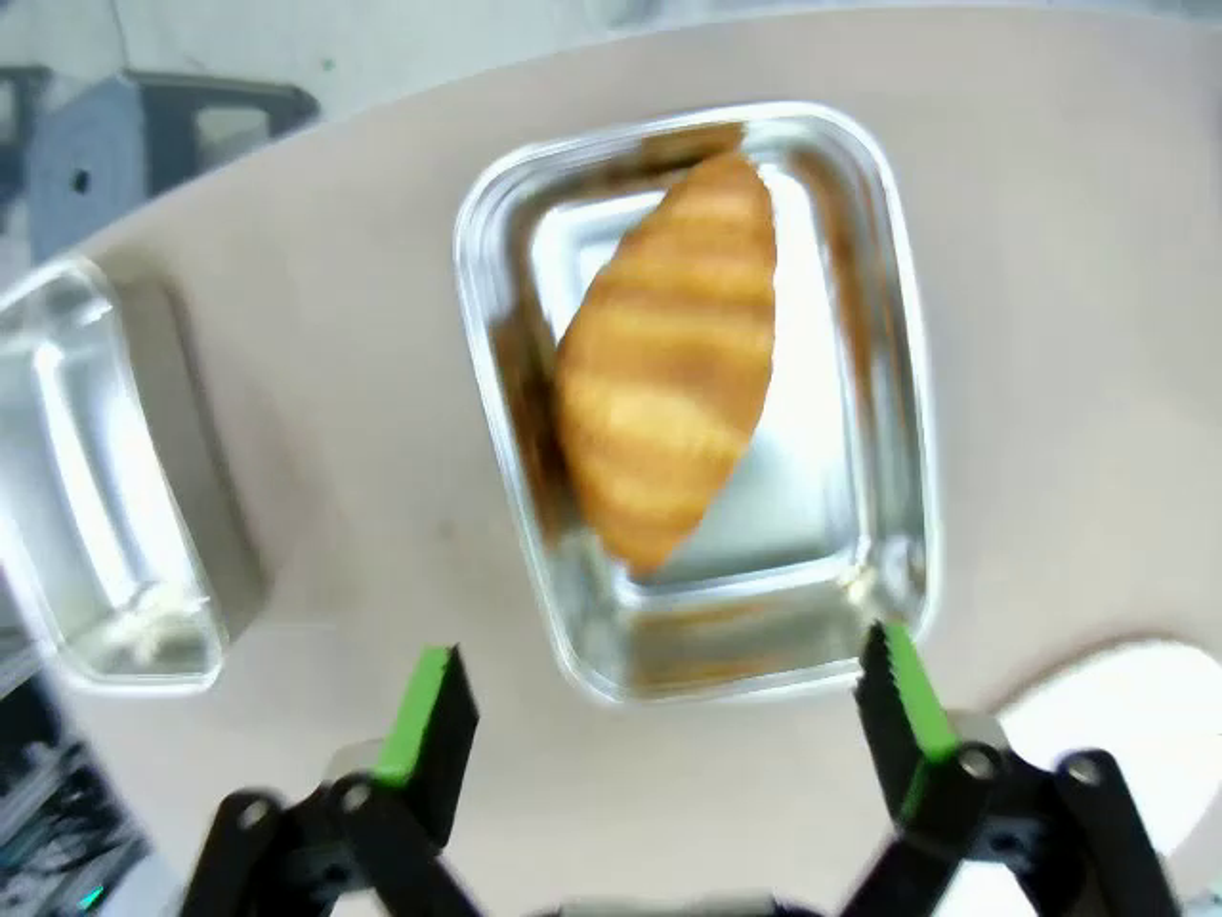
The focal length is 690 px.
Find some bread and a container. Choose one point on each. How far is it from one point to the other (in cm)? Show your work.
Bread: pixel (663, 362), depth ≈ 20.5 cm
Container: pixel (816, 543), depth ≈ 26.5 cm
Offset in the image plane ≈ 9.0 cm
Depth offset = 26.5 - 20.5 = 6.0 cm
Distance = √(offset in the image plane² + depth offset²) = √(9.0² + 6.0²) = 10.8 cm
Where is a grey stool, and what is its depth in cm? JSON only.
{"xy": [121, 144], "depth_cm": 65.9}
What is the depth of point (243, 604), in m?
0.27
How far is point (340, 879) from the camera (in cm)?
9.3
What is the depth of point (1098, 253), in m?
0.22
